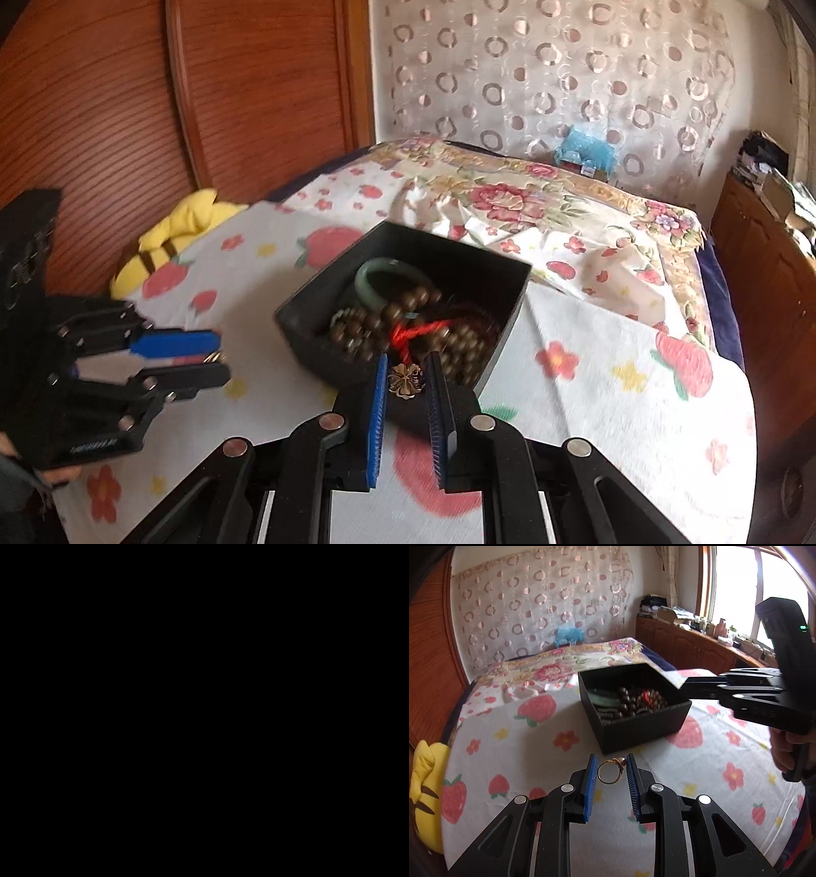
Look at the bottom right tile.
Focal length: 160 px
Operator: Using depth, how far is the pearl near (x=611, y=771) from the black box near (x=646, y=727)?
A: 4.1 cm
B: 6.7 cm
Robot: B
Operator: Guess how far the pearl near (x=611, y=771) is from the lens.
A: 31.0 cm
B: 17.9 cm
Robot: B
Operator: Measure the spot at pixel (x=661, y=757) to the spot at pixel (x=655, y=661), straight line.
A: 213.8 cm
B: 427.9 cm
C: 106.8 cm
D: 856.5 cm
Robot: C
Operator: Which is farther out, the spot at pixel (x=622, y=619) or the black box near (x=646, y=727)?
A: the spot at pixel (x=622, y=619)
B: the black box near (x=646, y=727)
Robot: A
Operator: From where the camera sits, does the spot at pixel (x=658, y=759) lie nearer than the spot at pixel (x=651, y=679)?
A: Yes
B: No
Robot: A
